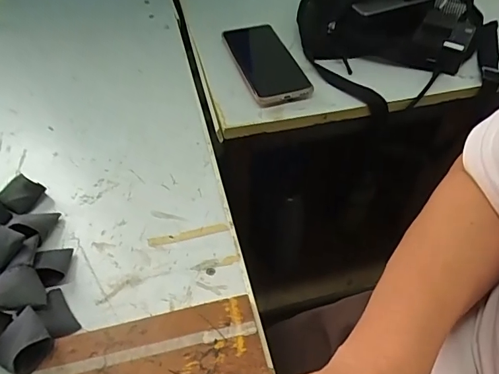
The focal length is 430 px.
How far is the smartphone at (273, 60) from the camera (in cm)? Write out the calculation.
Edges: (246, 27), (289, 102)
Actual span across the line of sight ≈ 11.1 cm
Span in pixels = √((289 − 246)² + (102 − 27)²) = 86 px
Depth = focal length × actual span ÷ span in pixels = 430 × 11.1 ÷ 86 = 55.5 cm
